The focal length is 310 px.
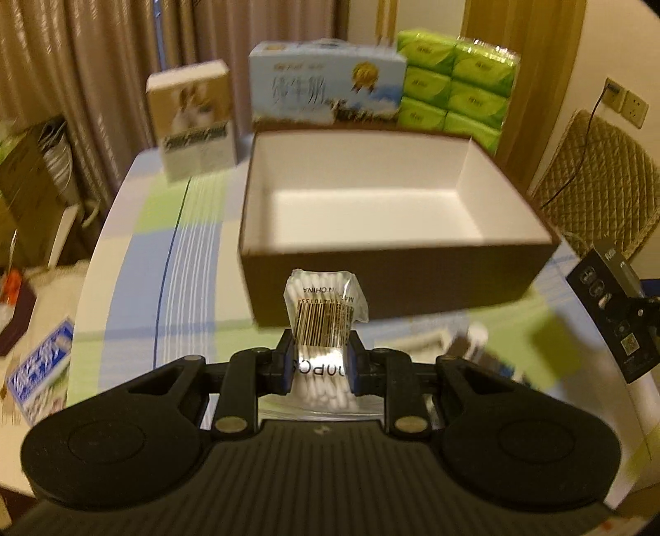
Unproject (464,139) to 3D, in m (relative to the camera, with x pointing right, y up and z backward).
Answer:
(0.227, 0.200, -0.430)

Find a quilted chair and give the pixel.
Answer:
(598, 181)

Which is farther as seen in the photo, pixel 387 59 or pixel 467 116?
pixel 467 116

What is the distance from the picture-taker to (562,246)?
0.437 meters

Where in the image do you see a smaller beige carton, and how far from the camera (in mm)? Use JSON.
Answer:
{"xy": [193, 120], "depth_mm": 425}

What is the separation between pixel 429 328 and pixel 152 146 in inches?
57.28

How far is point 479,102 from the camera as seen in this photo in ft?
1.720

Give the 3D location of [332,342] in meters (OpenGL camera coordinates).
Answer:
(0.004, -0.036, -0.137)

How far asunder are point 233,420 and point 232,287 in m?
0.307

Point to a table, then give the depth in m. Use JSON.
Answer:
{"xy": [173, 247], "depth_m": 0.393}

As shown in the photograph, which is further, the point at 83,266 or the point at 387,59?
the point at 83,266

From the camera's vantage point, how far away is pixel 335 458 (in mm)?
51

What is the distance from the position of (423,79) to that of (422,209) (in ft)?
1.097

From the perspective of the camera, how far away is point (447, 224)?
0.448m

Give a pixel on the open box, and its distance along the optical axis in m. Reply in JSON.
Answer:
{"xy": [396, 264], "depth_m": 0.260}

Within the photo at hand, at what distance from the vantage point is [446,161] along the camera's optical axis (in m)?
0.461

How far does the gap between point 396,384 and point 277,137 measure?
39.7 centimetres

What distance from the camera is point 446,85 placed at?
541 mm

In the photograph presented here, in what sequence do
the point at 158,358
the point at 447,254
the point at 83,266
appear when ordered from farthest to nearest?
1. the point at 83,266
2. the point at 158,358
3. the point at 447,254

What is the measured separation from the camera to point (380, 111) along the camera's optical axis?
0.510 metres

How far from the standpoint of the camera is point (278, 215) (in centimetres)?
44.3

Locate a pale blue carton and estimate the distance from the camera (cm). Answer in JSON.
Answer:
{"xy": [325, 87], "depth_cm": 47.3}
